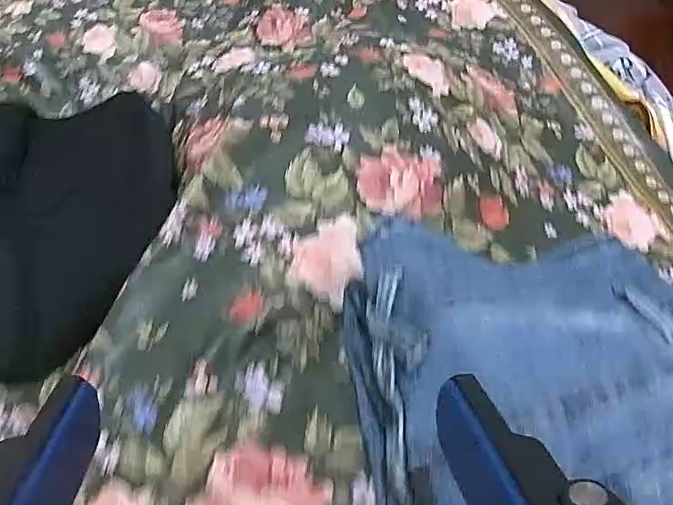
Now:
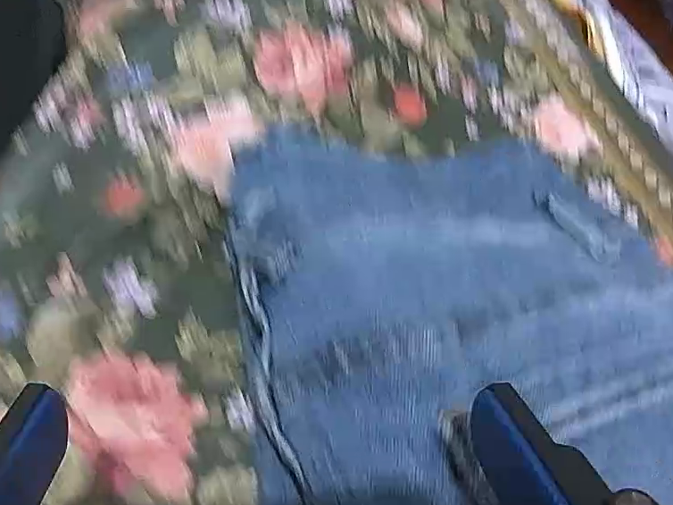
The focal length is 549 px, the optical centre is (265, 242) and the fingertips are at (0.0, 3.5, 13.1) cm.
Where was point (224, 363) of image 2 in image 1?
[348, 451]
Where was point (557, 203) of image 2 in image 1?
[633, 294]
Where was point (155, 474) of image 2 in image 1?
out of view
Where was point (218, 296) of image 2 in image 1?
[337, 394]
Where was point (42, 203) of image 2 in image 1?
[168, 308]
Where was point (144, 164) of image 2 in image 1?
[264, 275]
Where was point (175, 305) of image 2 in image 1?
[298, 402]
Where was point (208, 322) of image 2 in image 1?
[332, 417]
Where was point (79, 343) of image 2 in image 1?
[214, 436]
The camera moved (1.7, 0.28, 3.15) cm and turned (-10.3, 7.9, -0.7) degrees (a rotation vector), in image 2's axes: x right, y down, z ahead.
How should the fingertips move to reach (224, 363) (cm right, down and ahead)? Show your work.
Same point in image 1: (348, 451)
Lens distortion: too large to triangulate
Depth by eye ≈ 19.5 cm
Right of the camera = (x − centre x) × depth ÷ focal length = (224 − 265) × 19.5 ÷ 549 = -1.5 cm
Down from the camera = (y − centre y) × depth ÷ focal length = (363 − 242) × 19.5 ÷ 549 = 4.3 cm
Offset = (right, down, depth) − fingertips = (-1.5, 4.3, 19.5) − (0.0, 3.5, 13.1) = (-1.5, 0.8, 6.4) cm
Is that point where the fingertips would close? no
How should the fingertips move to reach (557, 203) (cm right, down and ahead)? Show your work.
Same point in image 1: (633, 294)
Lens distortion: too large to triangulate
Depth by eye ≈ 21.9 cm
Right of the camera ≈ 12.9 cm
Down from the camera ≈ -1.7 cm
Offset = (right, down, depth) − fingertips = (12.9, -1.7, 21.9) − (0.0, 3.5, 13.1) = (12.9, -5.2, 8.8) cm
Is that point where the fingertips would close? no
